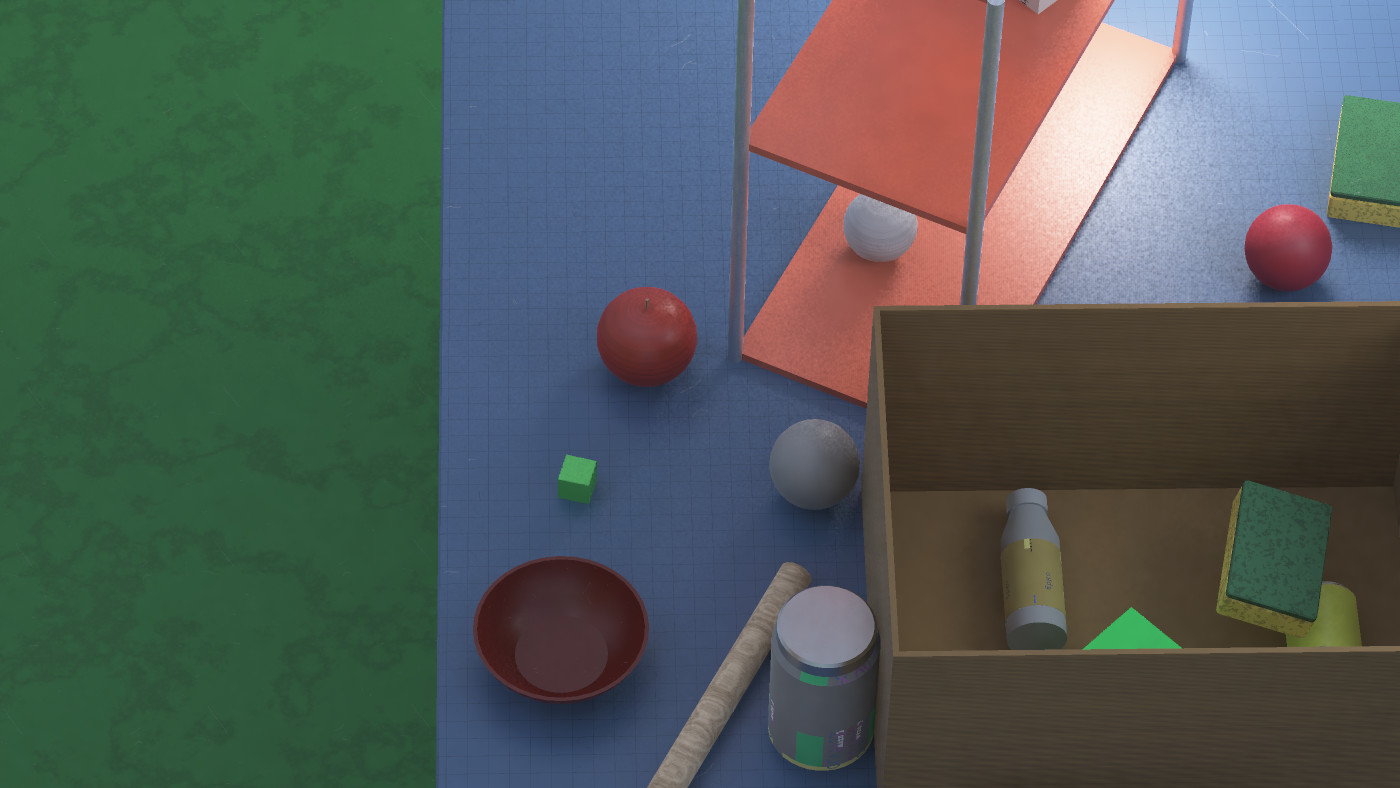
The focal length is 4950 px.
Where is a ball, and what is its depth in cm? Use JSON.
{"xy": [878, 229], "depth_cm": 376.0}
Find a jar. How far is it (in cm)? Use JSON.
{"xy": [823, 678], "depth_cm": 343.6}
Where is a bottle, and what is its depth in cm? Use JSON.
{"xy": [1032, 575], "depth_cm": 357.8}
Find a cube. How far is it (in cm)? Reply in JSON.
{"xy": [577, 479], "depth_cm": 365.3}
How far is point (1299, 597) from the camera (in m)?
3.523
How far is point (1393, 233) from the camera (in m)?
3.837
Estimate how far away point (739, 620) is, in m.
3.607
